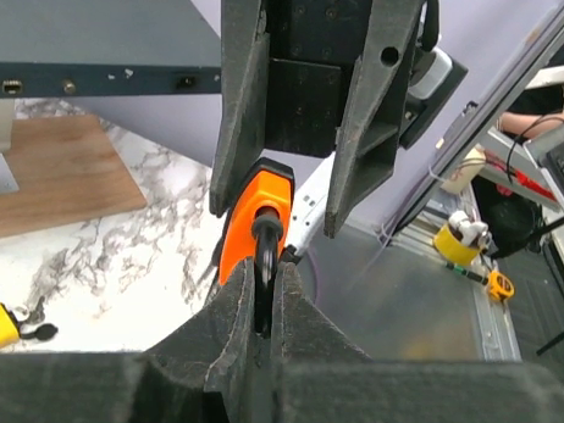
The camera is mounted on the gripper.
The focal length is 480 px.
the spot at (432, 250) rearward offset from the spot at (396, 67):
32.2 inches
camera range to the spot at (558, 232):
117.3 inches
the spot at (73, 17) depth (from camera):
19.4 inches
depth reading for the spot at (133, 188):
30.9 inches
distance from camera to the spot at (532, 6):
26.9 inches
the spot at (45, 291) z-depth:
24.2 inches
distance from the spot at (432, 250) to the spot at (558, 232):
95.5 inches
